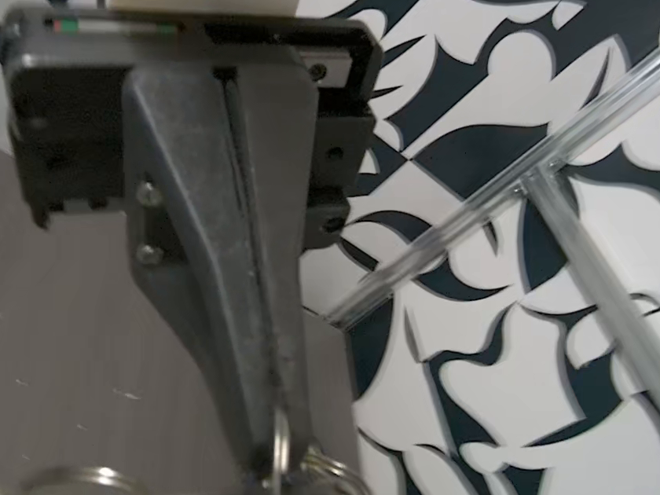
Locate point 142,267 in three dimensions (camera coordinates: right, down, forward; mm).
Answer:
(-52, 5, 142)

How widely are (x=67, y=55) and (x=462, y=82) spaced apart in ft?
2.240

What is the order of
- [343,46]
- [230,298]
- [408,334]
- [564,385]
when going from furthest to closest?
[408,334] → [564,385] → [343,46] → [230,298]

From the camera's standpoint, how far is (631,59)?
0.740 meters

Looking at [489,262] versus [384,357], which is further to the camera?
[384,357]

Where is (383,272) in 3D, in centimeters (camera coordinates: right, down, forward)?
(8.8, 3.9, 94.9)

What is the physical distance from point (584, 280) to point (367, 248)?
0.344 metres

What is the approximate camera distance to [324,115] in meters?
0.154

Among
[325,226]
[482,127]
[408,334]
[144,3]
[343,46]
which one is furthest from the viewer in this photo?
[408,334]

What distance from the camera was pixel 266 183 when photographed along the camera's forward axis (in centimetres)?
11.2

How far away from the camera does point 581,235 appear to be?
2.327ft

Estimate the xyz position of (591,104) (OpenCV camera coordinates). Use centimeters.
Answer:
(36.1, -19.0, 77.5)

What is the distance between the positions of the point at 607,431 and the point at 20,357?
24.66 inches

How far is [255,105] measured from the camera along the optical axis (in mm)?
118

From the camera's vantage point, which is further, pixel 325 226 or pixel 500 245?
pixel 500 245

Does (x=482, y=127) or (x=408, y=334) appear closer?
(x=482, y=127)

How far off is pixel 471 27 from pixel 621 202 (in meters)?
0.285

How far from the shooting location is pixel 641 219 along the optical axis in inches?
27.16

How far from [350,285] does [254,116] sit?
0.864 m

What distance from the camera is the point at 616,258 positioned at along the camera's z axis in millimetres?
693

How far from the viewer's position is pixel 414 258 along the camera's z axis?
920 mm

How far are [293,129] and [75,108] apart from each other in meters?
0.051

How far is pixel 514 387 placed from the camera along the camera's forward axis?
724 mm
